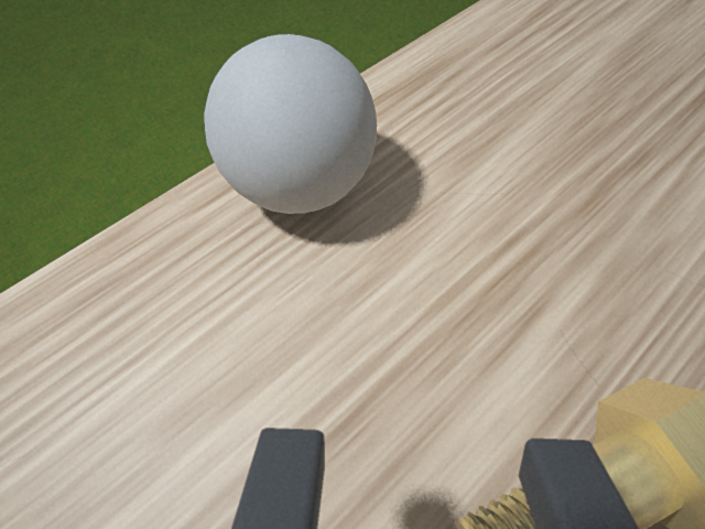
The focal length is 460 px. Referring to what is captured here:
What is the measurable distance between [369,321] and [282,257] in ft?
0.128

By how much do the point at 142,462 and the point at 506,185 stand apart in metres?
0.154

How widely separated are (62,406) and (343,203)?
0.369ft

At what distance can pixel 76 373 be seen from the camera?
14.3cm

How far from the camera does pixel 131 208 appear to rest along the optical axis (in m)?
1.163

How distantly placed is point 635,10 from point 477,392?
8.68 inches

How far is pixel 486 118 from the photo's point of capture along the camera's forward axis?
0.196 m

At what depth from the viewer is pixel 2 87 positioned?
1.401 meters

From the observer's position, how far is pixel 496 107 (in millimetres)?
200

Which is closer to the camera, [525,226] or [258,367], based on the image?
[258,367]

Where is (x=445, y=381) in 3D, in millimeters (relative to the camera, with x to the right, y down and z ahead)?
(28, 36, 140)

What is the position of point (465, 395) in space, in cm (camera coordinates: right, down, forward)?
(3.4, 3.9, 13.8)

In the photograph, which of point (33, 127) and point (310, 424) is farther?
point (33, 127)

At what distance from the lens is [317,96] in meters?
0.129

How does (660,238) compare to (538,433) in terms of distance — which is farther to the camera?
(660,238)

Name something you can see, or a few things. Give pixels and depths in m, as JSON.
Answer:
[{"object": "bolt", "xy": [636, 460], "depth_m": 0.106}, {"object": "ball", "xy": [290, 123], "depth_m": 0.127}]

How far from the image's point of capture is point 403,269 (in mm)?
160

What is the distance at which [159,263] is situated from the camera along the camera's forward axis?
162mm
